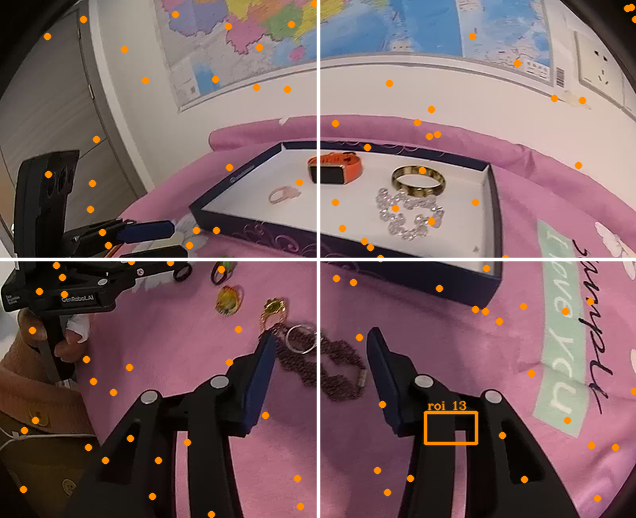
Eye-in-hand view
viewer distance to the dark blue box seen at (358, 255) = 16.0 cm
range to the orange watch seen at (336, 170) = 25.0 cm
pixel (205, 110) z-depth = 51.2 cm
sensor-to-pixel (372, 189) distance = 24.5 cm
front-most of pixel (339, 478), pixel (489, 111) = pixel (339, 478)
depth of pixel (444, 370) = 11.6 cm
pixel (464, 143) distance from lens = 26.0 cm
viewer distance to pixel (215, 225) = 23.3 cm
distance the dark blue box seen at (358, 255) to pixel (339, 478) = 13.4 cm
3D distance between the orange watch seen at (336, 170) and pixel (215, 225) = 14.3 cm
